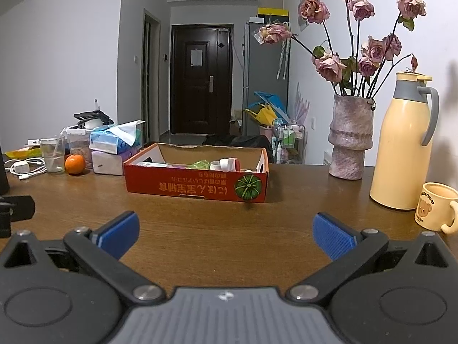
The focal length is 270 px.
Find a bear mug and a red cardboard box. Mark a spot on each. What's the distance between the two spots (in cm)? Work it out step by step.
Bear mug: at (438, 207), depth ≈ 40.4 cm
Red cardboard box: at (196, 188), depth ≈ 58.8 cm
Offset across the image ≈ 49.3 cm
Depth offset = 58.8 − 40.4 = 18.4 cm
Straight-line distance = √(offset across the image² + depth offset²) = √(49.3² + 18.4²) = 52.6 cm
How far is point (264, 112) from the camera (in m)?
2.914
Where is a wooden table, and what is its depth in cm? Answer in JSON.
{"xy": [226, 226], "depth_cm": 48.3}
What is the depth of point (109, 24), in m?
2.649
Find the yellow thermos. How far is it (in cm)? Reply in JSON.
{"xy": [402, 143], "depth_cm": 50.1}
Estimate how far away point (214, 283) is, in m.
0.328
